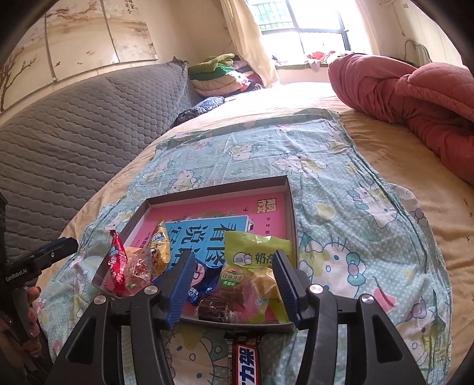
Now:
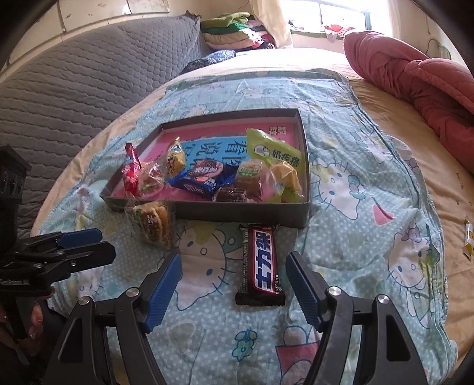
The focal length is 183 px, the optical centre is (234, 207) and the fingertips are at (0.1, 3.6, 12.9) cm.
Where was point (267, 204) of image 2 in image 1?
[250, 325]
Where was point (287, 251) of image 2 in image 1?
[272, 362]
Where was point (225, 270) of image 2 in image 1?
[213, 375]
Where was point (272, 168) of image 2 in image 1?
[255, 280]
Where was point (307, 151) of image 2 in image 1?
[298, 237]
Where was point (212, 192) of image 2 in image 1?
[194, 304]
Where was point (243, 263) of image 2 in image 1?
[228, 375]
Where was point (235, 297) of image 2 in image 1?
out of view
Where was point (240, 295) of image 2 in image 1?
out of view
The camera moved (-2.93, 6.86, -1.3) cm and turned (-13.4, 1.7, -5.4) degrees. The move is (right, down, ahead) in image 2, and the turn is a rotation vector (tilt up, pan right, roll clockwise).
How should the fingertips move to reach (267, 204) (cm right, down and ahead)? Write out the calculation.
Match in image 1: (250, 325)
Lens distortion: too large to triangulate
Depth: about 15.9 cm
Right of the camera = (x - centre x) * depth / focal length = (267 - 234) * 15.9 / 183 = 2.9 cm
Down from the camera = (y - centre y) * depth / focal length = (204 - 207) * 15.9 / 183 = -0.3 cm
From the fingertips = (right, down, depth) - fingertips = (2.9, -0.3, 15.9) - (0.1, 3.6, 12.9) = (2.8, -3.9, 3.0) cm
Would closing now pinch that exact spot? no
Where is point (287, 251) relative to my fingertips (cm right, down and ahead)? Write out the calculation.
Match in image 1: (272, 362)
Lens distortion: too large to triangulate
Depth: about 15.9 cm
Right of the camera: about 4.8 cm
Down from the camera: about 4.1 cm
From the fingertips = (right, down, depth) - fingertips = (4.8, 4.1, 15.9) - (0.1, 3.6, 12.9) = (4.7, 0.5, 3.0) cm
Would closing now pinch that exact spot? no
